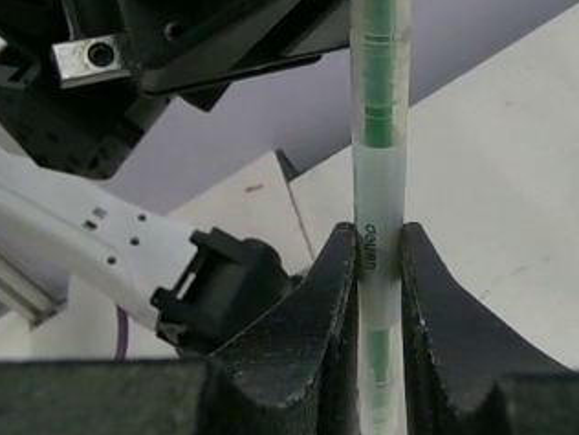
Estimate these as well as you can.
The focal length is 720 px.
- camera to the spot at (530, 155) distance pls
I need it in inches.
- 23.6 in
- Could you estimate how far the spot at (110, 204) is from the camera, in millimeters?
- 483 mm
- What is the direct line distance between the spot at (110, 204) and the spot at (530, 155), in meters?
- 0.343 m
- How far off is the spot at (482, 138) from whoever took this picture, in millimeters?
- 645 mm
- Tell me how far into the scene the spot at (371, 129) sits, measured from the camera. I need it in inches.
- 4.6 in
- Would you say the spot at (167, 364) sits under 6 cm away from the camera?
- yes
